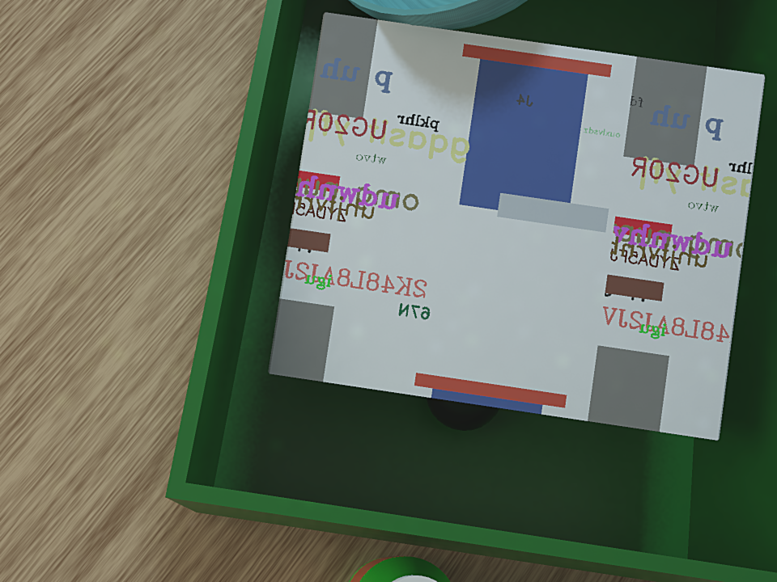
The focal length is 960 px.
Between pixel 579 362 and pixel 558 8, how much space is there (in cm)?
26.1

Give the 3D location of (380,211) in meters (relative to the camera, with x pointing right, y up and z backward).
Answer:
(-0.003, 0.035, -0.421)

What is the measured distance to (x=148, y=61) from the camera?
55.0 cm

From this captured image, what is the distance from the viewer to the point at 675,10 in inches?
23.14

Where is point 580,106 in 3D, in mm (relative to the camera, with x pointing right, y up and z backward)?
(85, 81, -424)

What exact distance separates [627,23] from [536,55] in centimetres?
18.5

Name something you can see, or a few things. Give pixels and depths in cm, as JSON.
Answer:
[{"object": "box", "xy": [519, 225], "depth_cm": 42.1}]

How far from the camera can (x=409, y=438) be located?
50.2 cm

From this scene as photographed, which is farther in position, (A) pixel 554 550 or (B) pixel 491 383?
(B) pixel 491 383

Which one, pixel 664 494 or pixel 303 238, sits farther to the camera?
pixel 664 494

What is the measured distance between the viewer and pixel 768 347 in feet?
1.46

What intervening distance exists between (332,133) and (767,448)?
240 millimetres

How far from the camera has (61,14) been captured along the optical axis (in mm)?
552

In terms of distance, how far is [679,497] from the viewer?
1.662 ft

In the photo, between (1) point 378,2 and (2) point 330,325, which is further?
(1) point 378,2

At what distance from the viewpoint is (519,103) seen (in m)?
0.42

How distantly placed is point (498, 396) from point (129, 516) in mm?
201

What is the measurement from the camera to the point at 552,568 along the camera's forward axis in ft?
1.62
